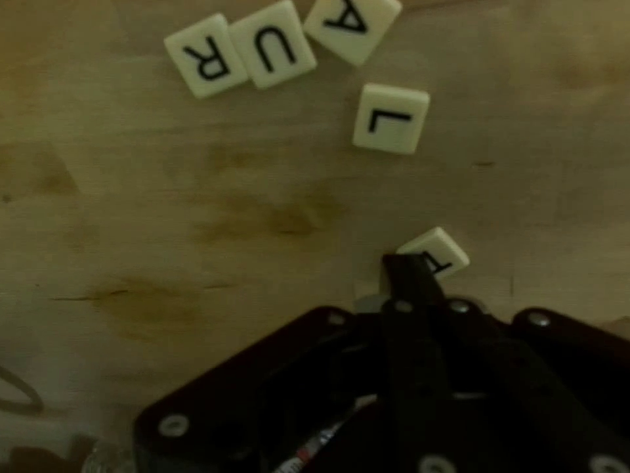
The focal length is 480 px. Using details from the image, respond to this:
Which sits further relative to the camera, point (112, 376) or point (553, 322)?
point (112, 376)

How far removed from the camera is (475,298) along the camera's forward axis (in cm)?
18.4

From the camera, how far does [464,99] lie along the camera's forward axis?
136 mm

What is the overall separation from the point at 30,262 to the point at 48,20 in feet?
0.364

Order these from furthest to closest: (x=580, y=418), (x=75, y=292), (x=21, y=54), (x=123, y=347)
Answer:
(x=123, y=347) > (x=75, y=292) > (x=21, y=54) > (x=580, y=418)

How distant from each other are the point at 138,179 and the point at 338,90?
7.8 centimetres

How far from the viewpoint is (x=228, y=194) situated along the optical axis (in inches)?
6.64

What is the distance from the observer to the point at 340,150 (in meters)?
0.151

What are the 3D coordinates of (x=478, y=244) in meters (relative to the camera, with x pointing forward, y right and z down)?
(0.168, 0.057, 0.003)

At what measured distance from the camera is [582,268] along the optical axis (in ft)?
0.551

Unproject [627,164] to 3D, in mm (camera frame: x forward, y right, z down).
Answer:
(141, 91, -21)

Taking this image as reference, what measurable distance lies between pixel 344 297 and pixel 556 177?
0.291 ft

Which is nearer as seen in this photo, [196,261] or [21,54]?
[21,54]

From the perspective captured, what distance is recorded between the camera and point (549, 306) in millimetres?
182

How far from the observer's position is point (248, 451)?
0.087 m

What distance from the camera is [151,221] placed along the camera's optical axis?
18.2 centimetres

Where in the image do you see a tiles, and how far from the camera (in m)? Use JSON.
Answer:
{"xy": [273, 46], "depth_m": 0.129}

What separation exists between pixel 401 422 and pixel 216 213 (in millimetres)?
116
